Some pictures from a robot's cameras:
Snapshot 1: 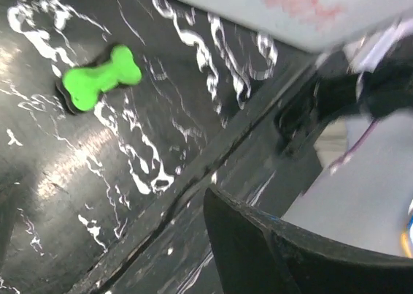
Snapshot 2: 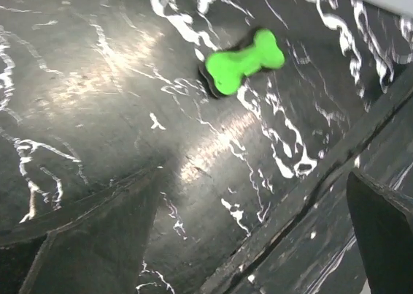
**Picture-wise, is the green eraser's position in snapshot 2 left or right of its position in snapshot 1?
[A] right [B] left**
A

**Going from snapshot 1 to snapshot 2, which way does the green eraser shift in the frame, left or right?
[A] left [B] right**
B

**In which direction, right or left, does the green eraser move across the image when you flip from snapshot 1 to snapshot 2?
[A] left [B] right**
B

